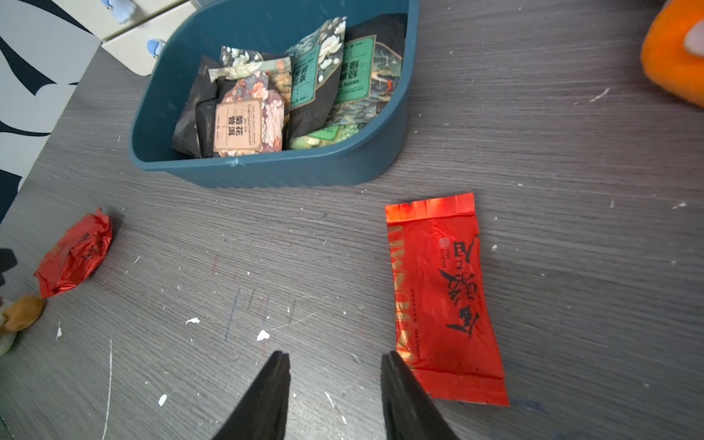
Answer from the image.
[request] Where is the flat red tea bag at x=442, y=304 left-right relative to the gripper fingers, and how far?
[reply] 6 centimeters to the right
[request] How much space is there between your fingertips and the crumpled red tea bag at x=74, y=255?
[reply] about 34 centimeters
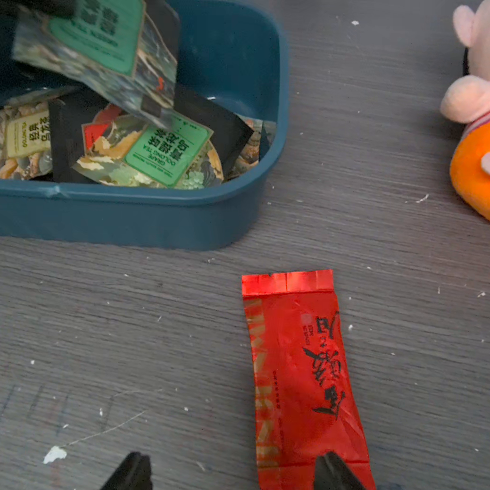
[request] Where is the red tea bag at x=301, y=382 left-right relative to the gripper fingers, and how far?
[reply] 3 centimeters to the right
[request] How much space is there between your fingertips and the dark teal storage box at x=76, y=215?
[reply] about 14 centimeters
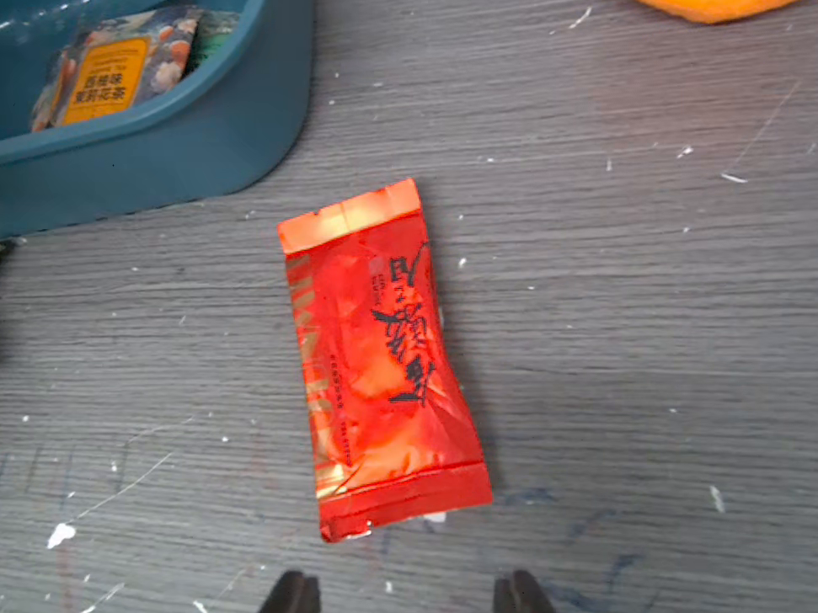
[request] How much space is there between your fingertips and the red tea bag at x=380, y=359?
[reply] about 9 centimeters
